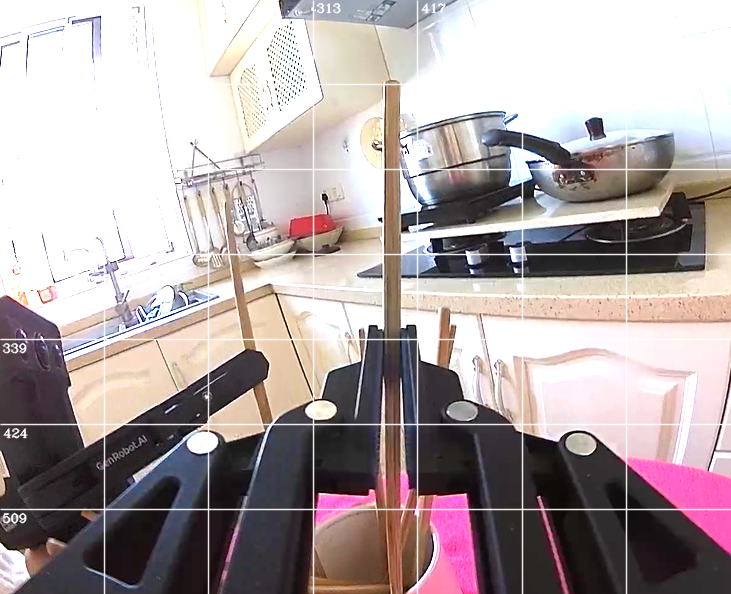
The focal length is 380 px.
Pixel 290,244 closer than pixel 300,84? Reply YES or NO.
NO
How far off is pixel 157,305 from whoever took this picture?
I'd say 4.0 ft.
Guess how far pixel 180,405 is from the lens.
Looks like 0.5 ft.
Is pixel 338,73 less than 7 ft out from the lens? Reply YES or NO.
YES
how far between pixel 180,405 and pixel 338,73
Roughly 4.2 ft in a straight line.
